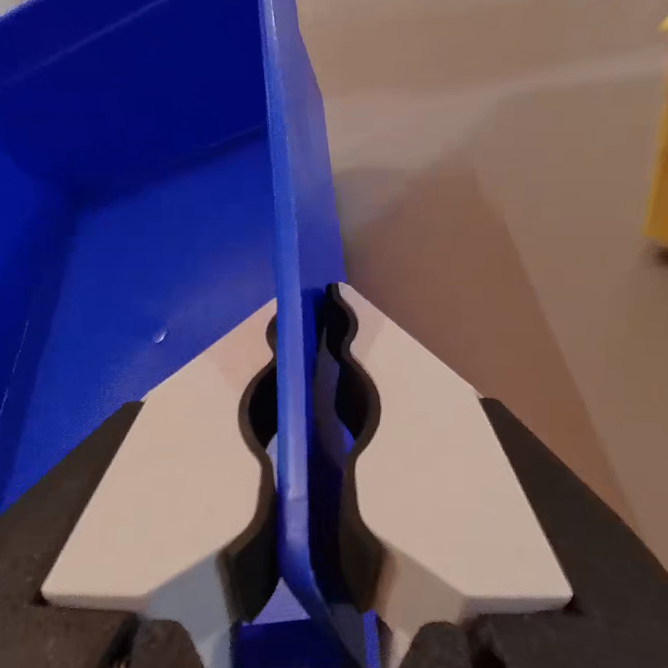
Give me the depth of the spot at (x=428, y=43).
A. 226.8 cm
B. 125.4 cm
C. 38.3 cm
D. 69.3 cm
C
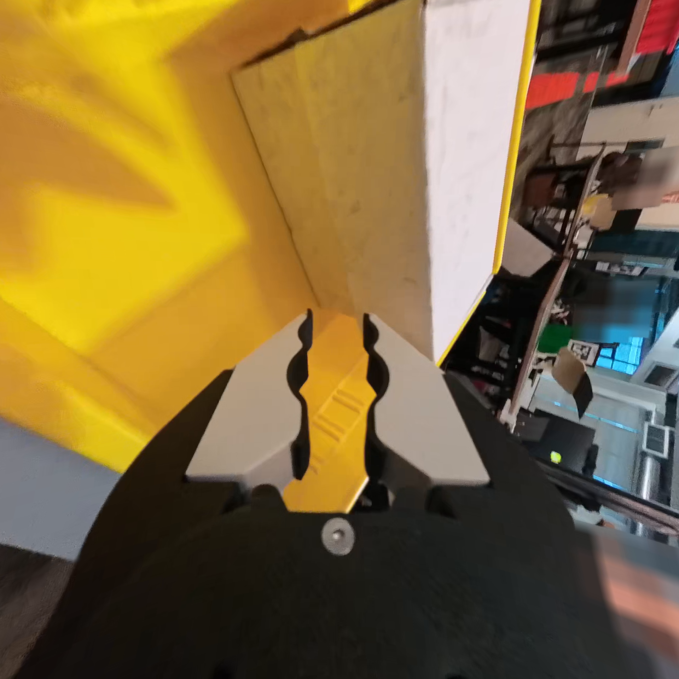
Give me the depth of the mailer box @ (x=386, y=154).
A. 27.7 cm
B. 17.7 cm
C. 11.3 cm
C
